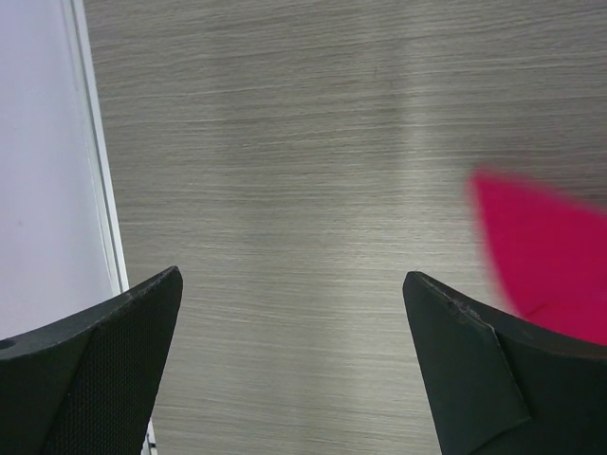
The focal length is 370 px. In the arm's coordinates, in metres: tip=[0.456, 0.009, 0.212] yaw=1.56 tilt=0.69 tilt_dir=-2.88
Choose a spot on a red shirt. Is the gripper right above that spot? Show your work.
Red shirt: at (550, 251)
Where the gripper would land: (344, 205)
Error right in the image: about 0.170 m
Error up in the image: about -0.030 m
Image right, in the arm's axes = (cos(yaw), sin(yaw)) = (cos(1.56), sin(1.56)) = (0.011, 1.000)
Image up, in the arm's axes = (-sin(yaw), cos(yaw)) = (-1.000, 0.011)
Move = error right * image right + error up * image up = 0.170 * (0.011, 1.000) + (-0.030) * (-1.000, 0.011) = (0.032, 0.170) m
New position = tip + move = (0.456, 0.009) + (0.032, 0.170) = (0.488, 0.179) m
Distance to move = sqrt(0.032^2 + 0.170^2) = 0.173 m
Lined up (within 0.02 m)? 0.173 >= 0.02, so no
